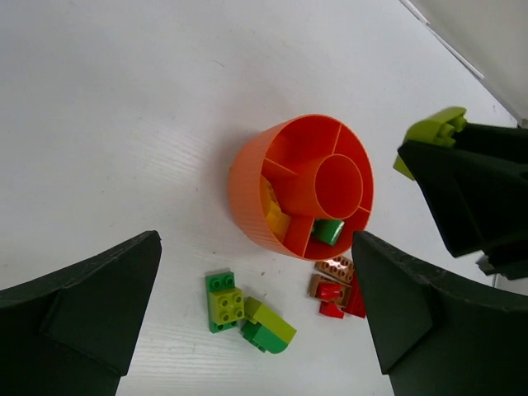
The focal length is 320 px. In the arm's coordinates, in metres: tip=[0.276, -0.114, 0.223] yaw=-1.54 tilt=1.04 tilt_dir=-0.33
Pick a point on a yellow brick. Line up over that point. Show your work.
Yellow brick: at (276, 215)
Going straight down, the gripper lands at: (155, 227)
Error right in the picture: about 0.107 m
Error up in the picture: about 0.012 m
Picture right, in the arm's axes = (cos(yaw), sin(yaw)) = (cos(-1.54), sin(-1.54)) = (0.031, -1.000)
Picture up, in the arm's axes = (-sin(yaw), cos(yaw)) = (1.000, 0.031)
Move = error right * picture right + error up * picture up = 0.107 * (0.031, -1.000) + 0.012 * (1.000, 0.031) = (0.015, -0.107) m
Goal = tip + move = (0.276, -0.114) + (0.015, -0.107) = (0.291, -0.221) m
Distance to move = sqrt(0.015^2 + (-0.107)^2) = 0.108 m
Lined up before moving (within 0.02 m)? 0.108 >= 0.02, so no
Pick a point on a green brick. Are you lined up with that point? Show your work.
Green brick: at (328, 232)
Going straight down, the gripper lands at: (155, 227)
Error right in the picture: about 0.171 m
Error up in the picture: about -0.006 m
Picture right, in the arm's axes = (cos(yaw), sin(yaw)) = (cos(-1.54), sin(-1.54)) = (0.031, -1.000)
Picture up, in the arm's axes = (-sin(yaw), cos(yaw)) = (1.000, 0.031)
Move = error right * picture right + error up * picture up = 0.171 * (0.031, -1.000) + (-0.006) * (1.000, 0.031) = (-0.001, -0.171) m
Goal = tip + move = (0.276, -0.114) + (-0.001, -0.171) = (0.275, -0.285) m
Distance to move = sqrt((-0.001)^2 + (-0.171)^2) = 0.171 m
Lined up (within 0.02 m)? 0.171 >= 0.02, so no
